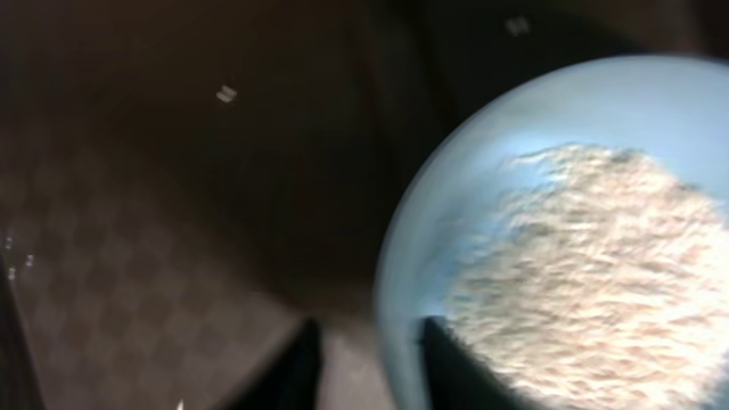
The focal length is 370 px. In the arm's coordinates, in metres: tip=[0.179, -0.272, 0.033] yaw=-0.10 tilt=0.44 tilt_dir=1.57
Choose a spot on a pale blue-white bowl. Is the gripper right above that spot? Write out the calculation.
Pale blue-white bowl: at (641, 103)
Going straight down, the gripper lands at: (369, 295)
Offset right in the image ≈ 0.086 m
Offset up in the image ≈ 0.067 m
Image right, in the arm's axes = (cos(yaw), sin(yaw)) = (cos(-0.10), sin(-0.10)) = (0.995, -0.100)
Image up, in the arm's axes = (-sin(yaw), cos(yaw)) = (0.100, 0.995)
Move = offset right * image right + offset up * image up = 0.086 * (0.995, -0.100) + 0.067 * (0.100, 0.995) = (0.092, 0.058) m
Goal = tip + move = (0.179, -0.272) + (0.092, 0.058) = (0.271, -0.214) m
Length of the move = sqrt(0.092^2 + 0.058^2) = 0.109 m
Lined up (within 0.02 m)? 0.109 >= 0.02, so no
